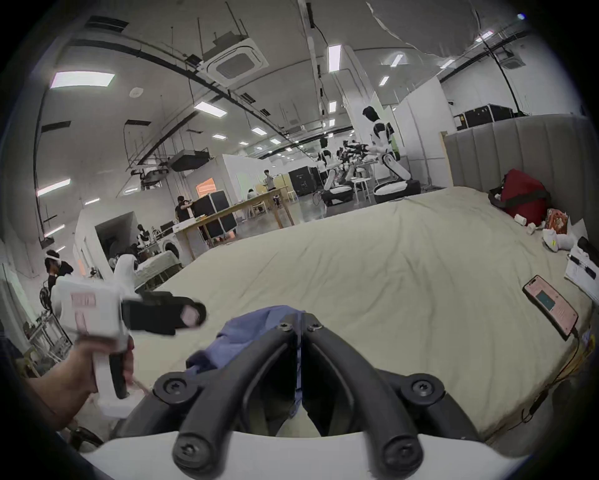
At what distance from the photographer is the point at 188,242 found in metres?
2.461

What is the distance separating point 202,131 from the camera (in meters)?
6.611

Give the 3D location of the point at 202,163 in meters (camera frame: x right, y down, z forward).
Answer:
(-4.254, -3.342, 6.514)

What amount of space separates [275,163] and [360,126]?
4319 mm

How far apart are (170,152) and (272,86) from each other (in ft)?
16.947

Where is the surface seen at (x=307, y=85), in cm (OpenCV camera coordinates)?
(33.9, -647.2, 556.4)

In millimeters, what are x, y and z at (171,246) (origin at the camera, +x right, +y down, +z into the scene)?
(-2101, 93, 2418)

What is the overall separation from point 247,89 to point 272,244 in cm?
723.3

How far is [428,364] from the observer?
0.158 m

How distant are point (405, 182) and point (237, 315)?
257.8cm

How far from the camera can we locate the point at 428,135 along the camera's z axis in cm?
210.2

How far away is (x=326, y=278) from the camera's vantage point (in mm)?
470

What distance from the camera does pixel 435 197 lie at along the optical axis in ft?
2.590

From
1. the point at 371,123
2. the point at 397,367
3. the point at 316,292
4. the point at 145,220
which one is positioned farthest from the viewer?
the point at 145,220

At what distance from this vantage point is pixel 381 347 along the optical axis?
223mm

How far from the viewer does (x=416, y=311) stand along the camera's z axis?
0.254m

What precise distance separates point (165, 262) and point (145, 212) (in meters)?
6.233

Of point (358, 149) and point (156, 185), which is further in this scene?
point (156, 185)

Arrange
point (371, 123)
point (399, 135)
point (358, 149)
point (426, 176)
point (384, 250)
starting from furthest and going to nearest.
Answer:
1. point (371, 123)
2. point (399, 135)
3. point (426, 176)
4. point (358, 149)
5. point (384, 250)

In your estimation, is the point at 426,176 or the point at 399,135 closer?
the point at 426,176

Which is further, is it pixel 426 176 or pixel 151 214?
pixel 151 214

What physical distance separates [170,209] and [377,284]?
8777mm

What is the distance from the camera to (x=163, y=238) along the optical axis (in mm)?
2369
